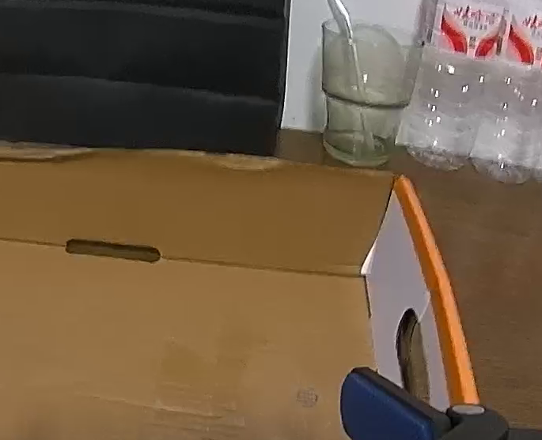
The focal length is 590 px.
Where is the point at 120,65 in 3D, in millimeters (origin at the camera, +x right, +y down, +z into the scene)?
(-112, -119, 430)

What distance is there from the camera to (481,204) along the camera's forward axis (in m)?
0.47

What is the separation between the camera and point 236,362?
0.953 feet

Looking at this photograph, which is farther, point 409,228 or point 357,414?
point 409,228

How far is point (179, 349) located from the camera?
293mm

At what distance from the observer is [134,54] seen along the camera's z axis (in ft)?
1.39

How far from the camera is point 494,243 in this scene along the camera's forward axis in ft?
1.37

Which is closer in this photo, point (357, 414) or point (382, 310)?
point (357, 414)

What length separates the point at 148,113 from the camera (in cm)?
44.4

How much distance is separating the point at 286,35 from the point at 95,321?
0.24 meters

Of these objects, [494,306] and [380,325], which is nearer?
[380,325]

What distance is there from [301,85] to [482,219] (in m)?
0.21

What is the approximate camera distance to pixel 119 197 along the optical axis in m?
0.33

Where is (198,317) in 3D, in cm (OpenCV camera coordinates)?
(-3.9, 5.3, 31.5)

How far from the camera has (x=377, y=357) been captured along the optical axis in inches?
11.70

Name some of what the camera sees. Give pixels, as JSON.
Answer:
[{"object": "glass", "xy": [361, 98]}]

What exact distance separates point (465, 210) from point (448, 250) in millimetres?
68

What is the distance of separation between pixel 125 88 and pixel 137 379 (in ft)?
0.81
